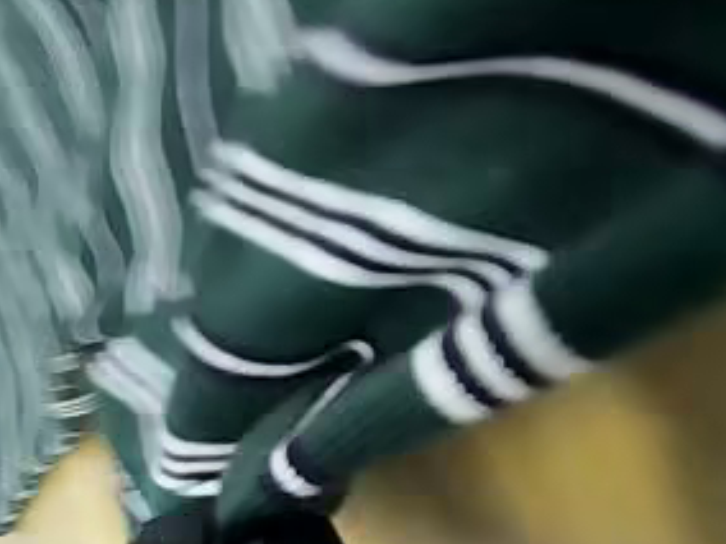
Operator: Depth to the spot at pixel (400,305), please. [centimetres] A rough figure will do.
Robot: Estimated at 8 centimetres.
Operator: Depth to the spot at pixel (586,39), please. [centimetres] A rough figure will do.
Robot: Estimated at 8 centimetres.
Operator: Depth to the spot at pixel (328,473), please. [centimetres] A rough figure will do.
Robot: Estimated at 8 centimetres.
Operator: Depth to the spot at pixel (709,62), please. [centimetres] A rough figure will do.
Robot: Estimated at 8 centimetres.
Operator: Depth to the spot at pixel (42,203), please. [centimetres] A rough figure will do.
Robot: Estimated at 20 centimetres.
